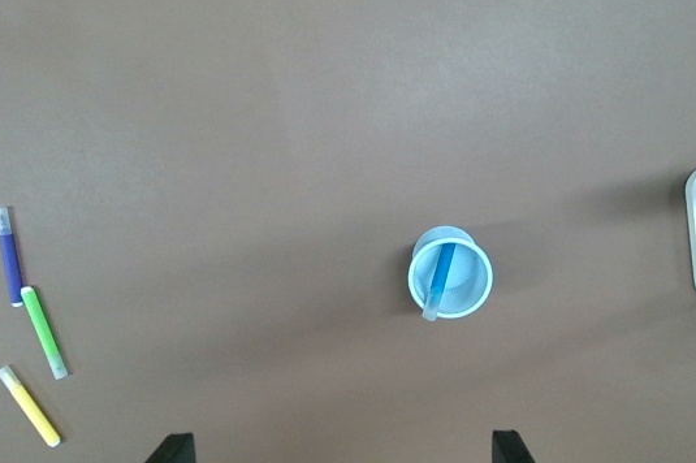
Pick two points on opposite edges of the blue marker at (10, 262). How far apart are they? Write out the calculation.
Physical span ≈ 13.0 cm
Edges: (0, 208), (19, 305)
Apparent span = sqrt((19 - 0)^2 + (305 - 208)^2) = 99 px
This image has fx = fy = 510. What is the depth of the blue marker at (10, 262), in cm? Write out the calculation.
Distance from the camera = focal length * physical span / apparent span = 510 * 13.0 / 99 = 67.0 cm
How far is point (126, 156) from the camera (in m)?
0.624
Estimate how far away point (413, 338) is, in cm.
65.9
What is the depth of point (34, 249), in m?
0.656
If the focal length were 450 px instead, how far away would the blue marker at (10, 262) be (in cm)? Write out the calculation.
Distance from the camera = focal length * physical span / apparent span = 450 * 13.0 / 99 = 59.1 cm
